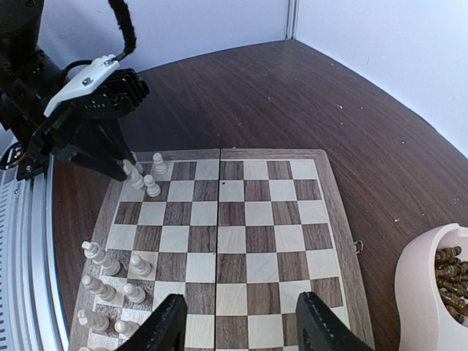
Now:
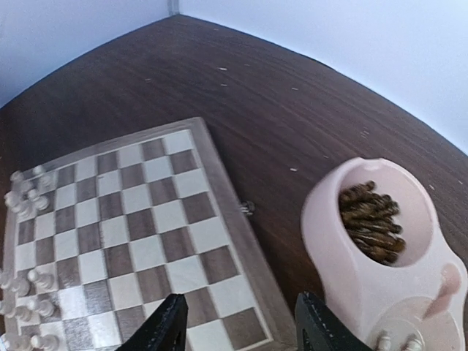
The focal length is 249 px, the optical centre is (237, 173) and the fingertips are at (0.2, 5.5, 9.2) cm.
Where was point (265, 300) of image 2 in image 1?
[357, 333]
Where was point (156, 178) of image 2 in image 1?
[280, 198]
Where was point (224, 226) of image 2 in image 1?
[337, 259]
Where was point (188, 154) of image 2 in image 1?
[311, 184]
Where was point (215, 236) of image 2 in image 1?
[328, 266]
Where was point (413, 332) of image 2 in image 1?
out of view
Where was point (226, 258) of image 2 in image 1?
[334, 289]
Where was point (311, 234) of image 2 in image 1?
[402, 283]
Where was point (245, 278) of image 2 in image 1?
[346, 310]
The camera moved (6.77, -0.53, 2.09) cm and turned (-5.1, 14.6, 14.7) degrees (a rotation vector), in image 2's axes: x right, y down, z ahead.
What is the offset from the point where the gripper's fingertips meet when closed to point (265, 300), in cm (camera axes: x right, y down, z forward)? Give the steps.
Same point in image 1: (357, 333)
Lens distortion: too large to triangulate
Estimated depth ≈ 19.0 cm
Right of the camera ≈ 2.3 cm
Down from the camera ≈ 10.7 cm
Offset = (right, down, depth) - fingertips = (2.3, 10.7, 19.0) - (0.2, 5.5, 9.2) = (2.1, 5.2, 9.8) cm
Between the fingers? no
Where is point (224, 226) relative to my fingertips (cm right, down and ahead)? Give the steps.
Same point in image 1: (337, 259)
Lens distortion: too large to triangulate
Estimated depth ≈ 23.0 cm
Right of the camera = (x - centre x) * depth / focal length = (224 - 237) * 23.0 / 249 = -1.2 cm
Down from the camera = (y - centre y) * depth / focal length = (226 - 173) * 23.0 / 249 = 4.9 cm
Offset = (right, down, depth) - fingertips = (-1.2, 4.9, 23.0) - (0.2, 5.5, 9.2) = (-1.4, -0.6, 13.8) cm
Between the fingers? no
